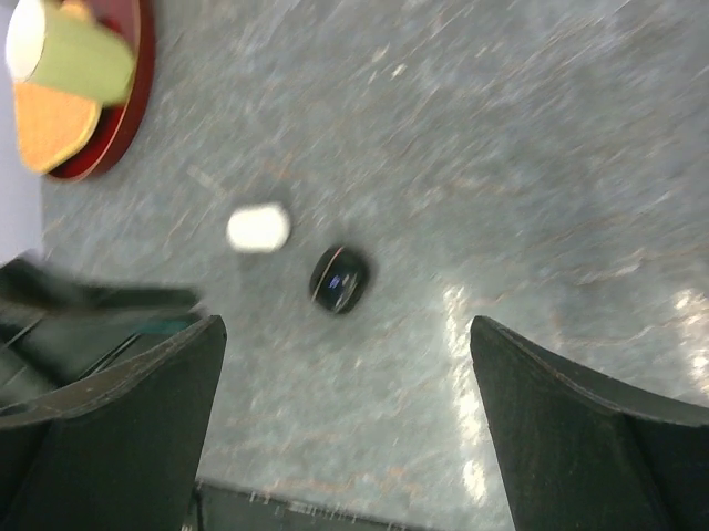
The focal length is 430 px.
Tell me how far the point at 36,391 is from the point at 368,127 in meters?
0.280

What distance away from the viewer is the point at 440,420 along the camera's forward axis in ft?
1.034

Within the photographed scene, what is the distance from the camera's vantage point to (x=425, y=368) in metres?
0.321

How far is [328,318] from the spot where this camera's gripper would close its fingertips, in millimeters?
221

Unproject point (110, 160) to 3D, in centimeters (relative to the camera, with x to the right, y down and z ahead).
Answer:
(-29.8, -13.0, 52.9)

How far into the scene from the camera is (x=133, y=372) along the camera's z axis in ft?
0.312

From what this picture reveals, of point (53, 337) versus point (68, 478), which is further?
point (53, 337)

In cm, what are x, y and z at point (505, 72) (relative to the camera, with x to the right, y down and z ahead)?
(10.5, -13.3, 29.4)

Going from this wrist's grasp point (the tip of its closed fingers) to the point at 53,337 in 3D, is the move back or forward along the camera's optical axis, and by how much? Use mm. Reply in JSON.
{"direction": "forward", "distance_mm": 71}

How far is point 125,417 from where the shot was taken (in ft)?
0.277

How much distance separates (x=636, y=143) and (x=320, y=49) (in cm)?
25.9

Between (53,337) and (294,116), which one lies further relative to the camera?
(294,116)

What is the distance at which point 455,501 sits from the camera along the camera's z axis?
308mm

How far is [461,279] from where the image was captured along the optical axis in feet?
1.013

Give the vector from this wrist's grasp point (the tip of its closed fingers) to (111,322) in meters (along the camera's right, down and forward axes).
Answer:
(-0.129, 0.010, 0.084)

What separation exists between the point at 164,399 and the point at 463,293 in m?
0.241

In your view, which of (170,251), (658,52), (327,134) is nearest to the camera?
(658,52)

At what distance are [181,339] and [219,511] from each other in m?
0.395

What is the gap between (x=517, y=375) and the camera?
106 millimetres

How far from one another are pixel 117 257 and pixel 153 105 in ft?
0.623

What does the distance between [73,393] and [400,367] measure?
0.269 m

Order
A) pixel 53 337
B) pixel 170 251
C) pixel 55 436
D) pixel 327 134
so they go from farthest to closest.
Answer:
pixel 170 251 > pixel 327 134 > pixel 53 337 > pixel 55 436

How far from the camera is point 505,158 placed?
0.294 m

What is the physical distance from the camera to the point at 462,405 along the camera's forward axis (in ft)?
1.007

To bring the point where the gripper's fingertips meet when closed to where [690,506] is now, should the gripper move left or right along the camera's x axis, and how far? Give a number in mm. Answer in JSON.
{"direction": "right", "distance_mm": 47}

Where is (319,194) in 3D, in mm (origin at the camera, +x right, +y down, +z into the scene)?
(-28, -63, 375)

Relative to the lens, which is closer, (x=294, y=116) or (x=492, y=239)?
(x=492, y=239)
